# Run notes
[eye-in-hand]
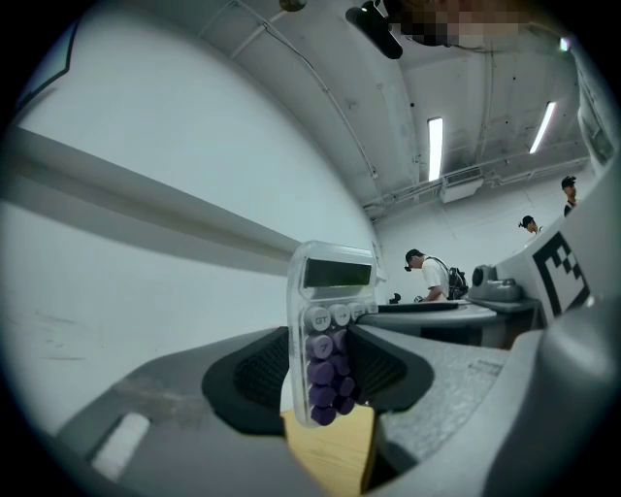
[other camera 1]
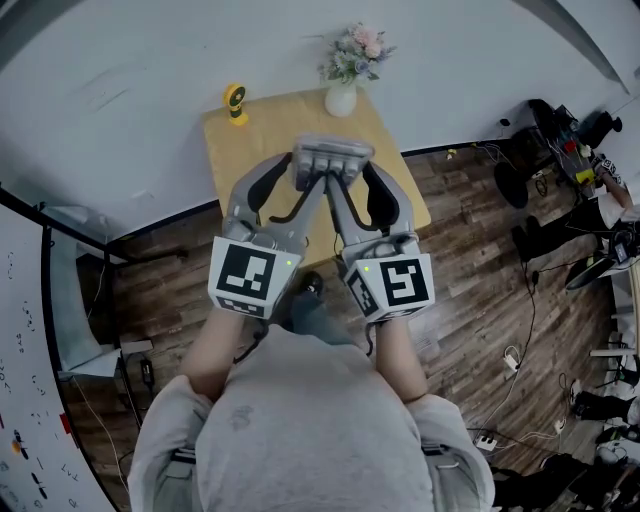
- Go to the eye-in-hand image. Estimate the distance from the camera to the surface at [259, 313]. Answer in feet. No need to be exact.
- Approx. 2 ft.
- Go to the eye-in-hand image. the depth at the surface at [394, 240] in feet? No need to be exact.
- Approx. 10 ft.
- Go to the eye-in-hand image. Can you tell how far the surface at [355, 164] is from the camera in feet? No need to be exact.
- Approx. 7 ft.
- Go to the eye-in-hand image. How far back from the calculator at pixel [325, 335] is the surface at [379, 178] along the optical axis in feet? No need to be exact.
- Approx. 8 ft.
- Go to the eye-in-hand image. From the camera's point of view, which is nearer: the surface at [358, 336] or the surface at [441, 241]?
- The surface at [358, 336].
